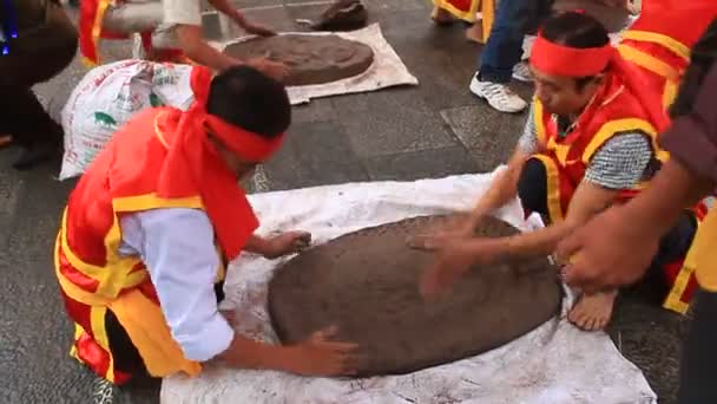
Estimate how far the red headband at pixel column 228, row 130 lies from the man wearing red headband at pixel column 177, row 236 in the physical scene. A rough figure will do. Reply in plain English. Answer: The estimated distance from the red headband at pixel column 228, row 130 to the man wearing red headband at pixel column 177, row 236 is 0.3 metres.
In this picture, how far from the camera is point column 495, row 151? A rough figure will do. Reply in plain English. Answer: Point column 495, row 151 appears at a camera distance of 4.8 metres.
camera to the man wearing red headband at pixel column 177, row 236 distance pls
A rough figure will do. Reply in plain English. Answer: The man wearing red headband at pixel column 177, row 236 sits 3.1 metres from the camera.
